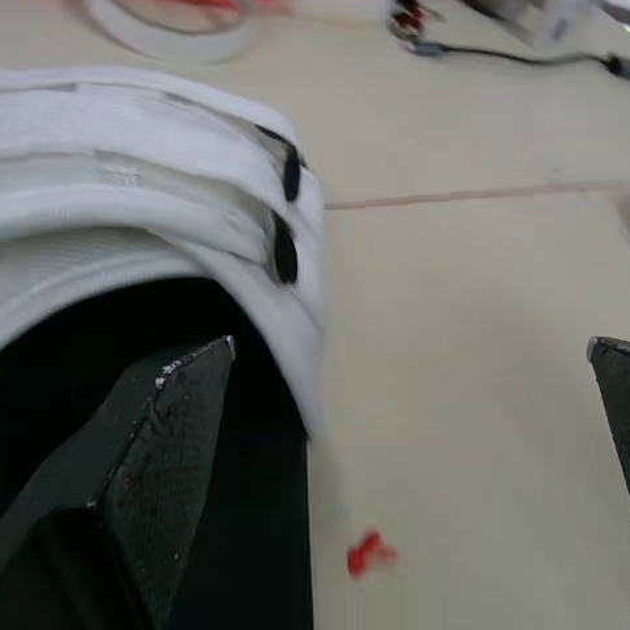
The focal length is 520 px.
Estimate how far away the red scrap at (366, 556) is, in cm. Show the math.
Physical size ≈ 1.3 cm
Edges: (348, 572), (384, 541)
Size in pixels = √((384 − 348)² + (572 − 541)²) = 48 px
Distance from the camera = focal length × physical size / size in pixels = 520 × 1.3 / 48 = 14.1 cm
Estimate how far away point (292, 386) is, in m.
0.127
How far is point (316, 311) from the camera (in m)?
0.141
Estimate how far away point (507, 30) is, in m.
0.481
